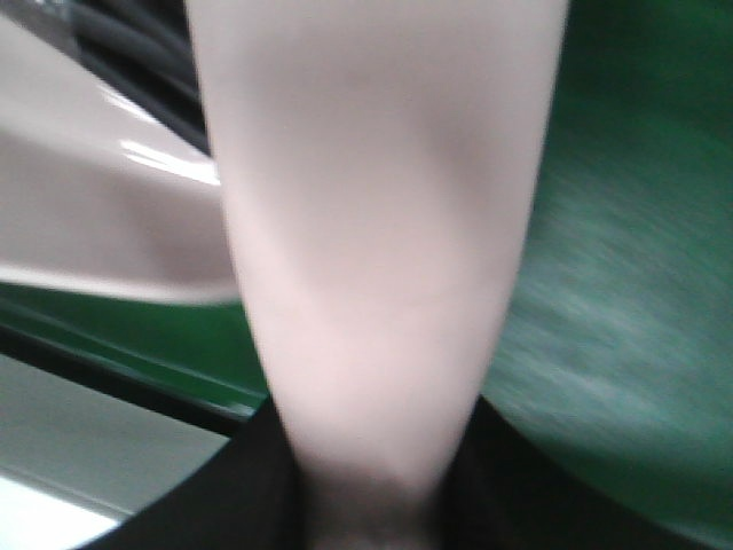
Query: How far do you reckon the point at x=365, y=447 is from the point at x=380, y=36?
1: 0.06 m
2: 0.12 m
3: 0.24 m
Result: 1
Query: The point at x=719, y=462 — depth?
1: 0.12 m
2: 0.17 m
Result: 2
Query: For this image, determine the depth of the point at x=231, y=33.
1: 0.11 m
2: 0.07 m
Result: 2
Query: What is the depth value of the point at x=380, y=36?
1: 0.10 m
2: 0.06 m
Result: 2
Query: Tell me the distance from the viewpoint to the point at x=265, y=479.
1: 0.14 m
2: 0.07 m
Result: 2
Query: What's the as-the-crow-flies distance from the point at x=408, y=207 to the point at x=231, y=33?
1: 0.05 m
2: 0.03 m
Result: 2
